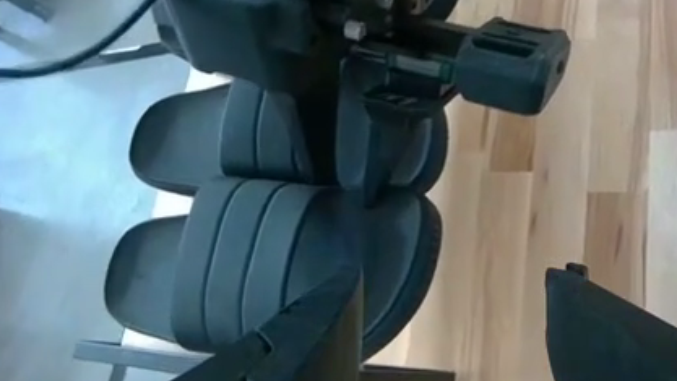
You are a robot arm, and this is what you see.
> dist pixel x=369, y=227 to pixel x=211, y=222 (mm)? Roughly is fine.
~82mm
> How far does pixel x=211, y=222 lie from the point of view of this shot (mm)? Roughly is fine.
~277mm
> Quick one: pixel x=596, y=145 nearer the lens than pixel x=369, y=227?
no
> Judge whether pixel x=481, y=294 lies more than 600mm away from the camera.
no
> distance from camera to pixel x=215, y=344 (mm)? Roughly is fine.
~276mm
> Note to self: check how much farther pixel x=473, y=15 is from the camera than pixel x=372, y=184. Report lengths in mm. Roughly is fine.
~259mm
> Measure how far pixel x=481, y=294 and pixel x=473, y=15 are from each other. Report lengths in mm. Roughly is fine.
~281mm
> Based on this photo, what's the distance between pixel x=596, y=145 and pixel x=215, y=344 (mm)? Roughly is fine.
~322mm
